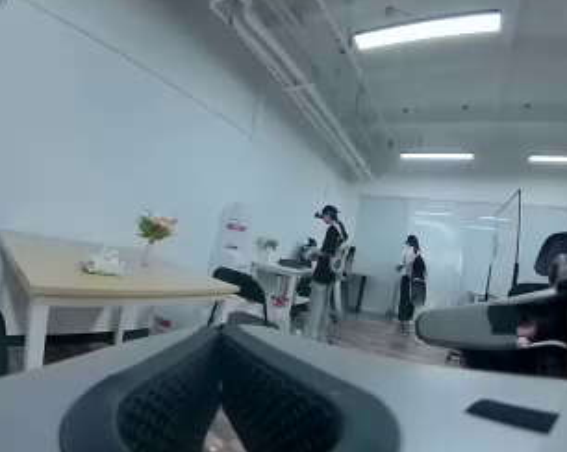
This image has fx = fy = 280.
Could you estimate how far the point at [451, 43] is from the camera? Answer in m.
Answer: Roughly 2.99 meters.
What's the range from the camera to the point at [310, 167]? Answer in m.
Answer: Roughly 4.51 meters.
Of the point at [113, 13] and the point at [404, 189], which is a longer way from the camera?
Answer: The point at [404, 189].
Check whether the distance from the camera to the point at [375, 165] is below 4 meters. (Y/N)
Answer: N.
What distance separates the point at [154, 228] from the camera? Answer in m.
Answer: Roughly 1.34 meters.
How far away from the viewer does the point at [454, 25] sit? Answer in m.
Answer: Roughly 1.73 meters.
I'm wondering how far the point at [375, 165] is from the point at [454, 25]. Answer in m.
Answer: Roughly 4.51 meters.
